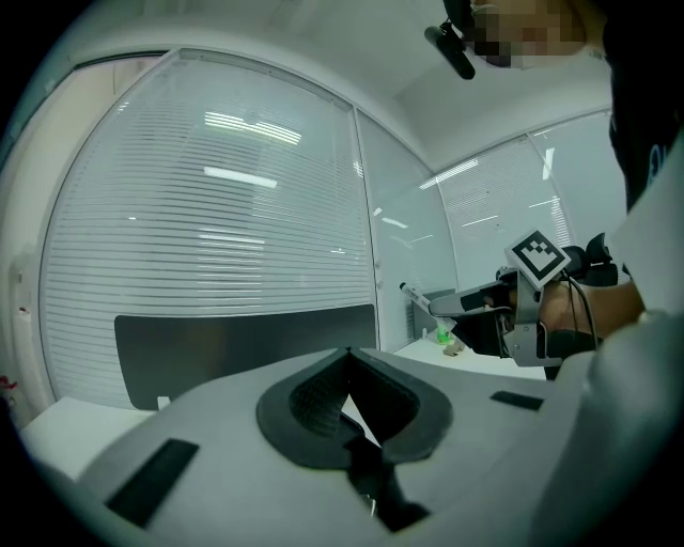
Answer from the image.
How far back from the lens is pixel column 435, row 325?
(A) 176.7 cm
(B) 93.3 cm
B
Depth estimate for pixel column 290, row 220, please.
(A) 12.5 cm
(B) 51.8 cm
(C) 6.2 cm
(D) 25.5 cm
B
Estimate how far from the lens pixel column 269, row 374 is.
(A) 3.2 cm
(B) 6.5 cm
B
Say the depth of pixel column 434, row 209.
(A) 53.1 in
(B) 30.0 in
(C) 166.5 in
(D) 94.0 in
A
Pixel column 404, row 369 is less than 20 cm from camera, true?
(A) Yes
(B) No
A
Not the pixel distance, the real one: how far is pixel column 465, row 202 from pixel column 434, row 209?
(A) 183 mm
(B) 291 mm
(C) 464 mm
C
